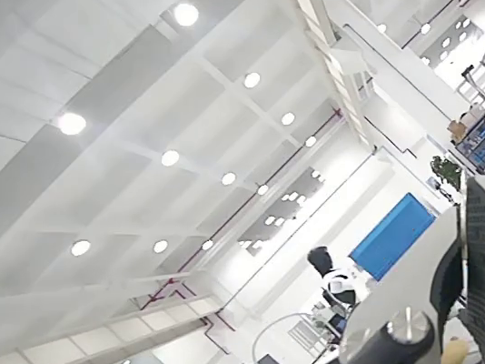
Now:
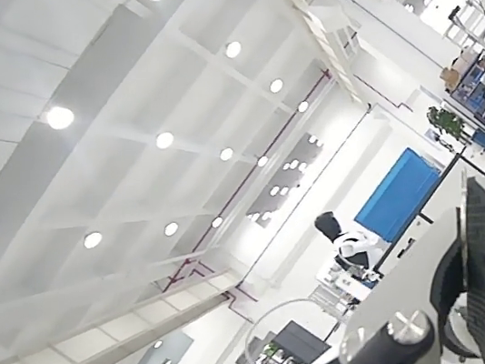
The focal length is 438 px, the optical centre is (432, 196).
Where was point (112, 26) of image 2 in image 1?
[138, 44]
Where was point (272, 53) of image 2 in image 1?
[288, 87]
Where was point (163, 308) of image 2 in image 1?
[138, 326]
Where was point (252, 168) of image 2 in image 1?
[251, 196]
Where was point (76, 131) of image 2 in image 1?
[85, 138]
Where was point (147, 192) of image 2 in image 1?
[144, 206]
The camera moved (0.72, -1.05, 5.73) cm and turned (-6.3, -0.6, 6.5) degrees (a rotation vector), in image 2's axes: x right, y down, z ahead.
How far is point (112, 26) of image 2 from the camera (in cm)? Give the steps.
In image 1: (138, 44)
Lens distortion: too large to triangulate
Depth by eye ~ 339.9 cm
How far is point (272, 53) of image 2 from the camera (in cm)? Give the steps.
In image 1: (288, 87)
Lens distortion: small
With the camera's turn undone = (288, 87) rotated by (6.3, 0.6, -6.5) degrees = (274, 52)
Shift in x = 274 - 272 = 2 px, too small to triangulate
Depth by eye ~ 548.1 cm
